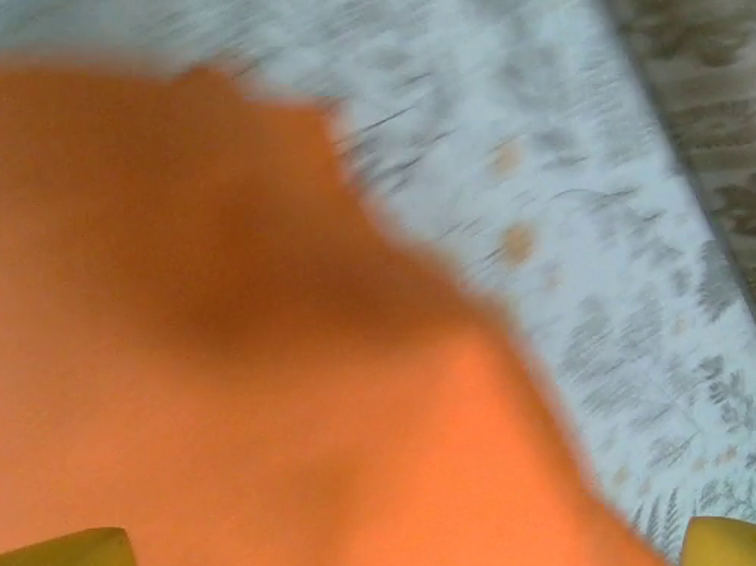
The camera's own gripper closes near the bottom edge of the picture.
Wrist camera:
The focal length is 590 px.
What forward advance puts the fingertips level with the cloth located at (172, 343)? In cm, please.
around 9.3 centimetres
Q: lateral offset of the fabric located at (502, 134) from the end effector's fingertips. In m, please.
right by 0.043 metres
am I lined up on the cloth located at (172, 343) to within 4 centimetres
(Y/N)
N
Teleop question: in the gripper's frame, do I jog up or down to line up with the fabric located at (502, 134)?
up
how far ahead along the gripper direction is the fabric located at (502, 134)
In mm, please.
around 188 millimetres
